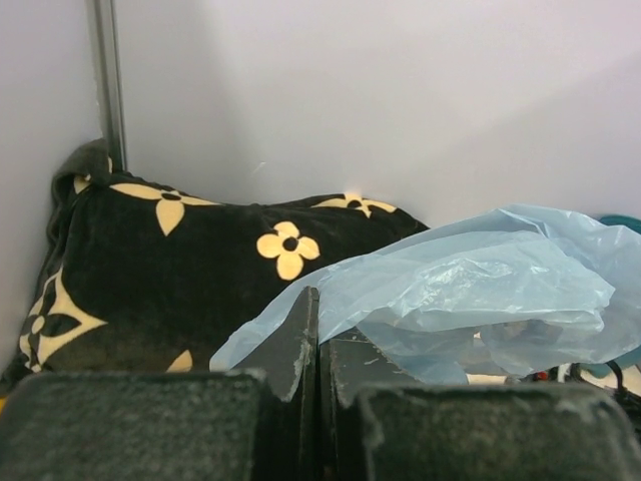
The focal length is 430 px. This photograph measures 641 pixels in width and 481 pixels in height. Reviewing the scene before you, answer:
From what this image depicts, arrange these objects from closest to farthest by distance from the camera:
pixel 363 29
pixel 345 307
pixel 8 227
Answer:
pixel 345 307
pixel 8 227
pixel 363 29

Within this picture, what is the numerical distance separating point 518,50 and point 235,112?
1.587ft

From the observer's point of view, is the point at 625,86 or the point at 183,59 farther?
the point at 625,86

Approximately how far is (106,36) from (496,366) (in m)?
0.715

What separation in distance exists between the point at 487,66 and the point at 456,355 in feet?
2.331

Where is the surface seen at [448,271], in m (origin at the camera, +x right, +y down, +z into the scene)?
(0.038, 0.009, 0.129)

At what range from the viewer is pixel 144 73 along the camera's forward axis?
0.698 meters

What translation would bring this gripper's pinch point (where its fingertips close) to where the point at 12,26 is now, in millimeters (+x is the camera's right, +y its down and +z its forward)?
(-311, -235, 282)

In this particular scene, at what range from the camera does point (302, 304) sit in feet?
0.410

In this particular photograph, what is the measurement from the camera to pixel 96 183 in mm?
636

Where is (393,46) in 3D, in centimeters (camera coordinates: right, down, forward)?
(11.7, -31.3, 69.7)

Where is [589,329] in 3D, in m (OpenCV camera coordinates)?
(0.084, 0.028, 0.134)

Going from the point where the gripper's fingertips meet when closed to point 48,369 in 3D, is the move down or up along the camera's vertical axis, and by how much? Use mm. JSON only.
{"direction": "down", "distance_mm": 142}

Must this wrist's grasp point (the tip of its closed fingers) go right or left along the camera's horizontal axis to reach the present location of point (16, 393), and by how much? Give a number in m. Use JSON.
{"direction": "left", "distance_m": 0.024}

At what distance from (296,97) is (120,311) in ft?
1.449

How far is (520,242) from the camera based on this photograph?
0.136 meters

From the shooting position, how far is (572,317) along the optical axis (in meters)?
0.130

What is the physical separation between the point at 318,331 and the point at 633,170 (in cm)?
98.5

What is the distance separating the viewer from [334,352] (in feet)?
0.292

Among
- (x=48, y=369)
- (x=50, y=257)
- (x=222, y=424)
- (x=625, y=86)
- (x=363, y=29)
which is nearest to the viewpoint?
(x=222, y=424)

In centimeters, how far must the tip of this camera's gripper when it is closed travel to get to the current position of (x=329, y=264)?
54.0

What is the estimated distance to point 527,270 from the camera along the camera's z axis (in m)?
0.134

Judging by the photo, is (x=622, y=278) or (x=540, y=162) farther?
(x=540, y=162)

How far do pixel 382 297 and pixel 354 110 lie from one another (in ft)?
2.250

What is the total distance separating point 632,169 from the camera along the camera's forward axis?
2.790ft

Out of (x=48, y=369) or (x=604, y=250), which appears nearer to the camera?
(x=604, y=250)

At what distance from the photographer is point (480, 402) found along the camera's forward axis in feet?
0.105
